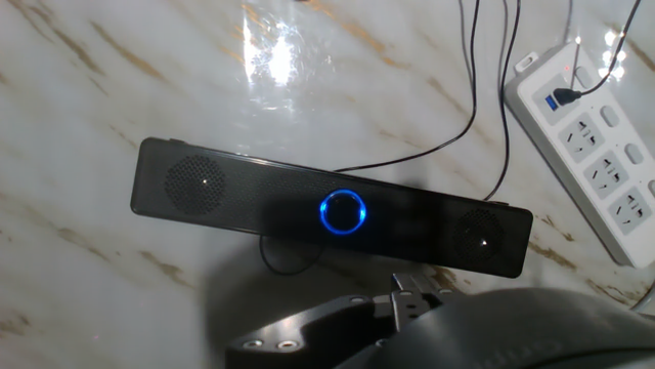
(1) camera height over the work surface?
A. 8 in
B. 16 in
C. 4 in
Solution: B.
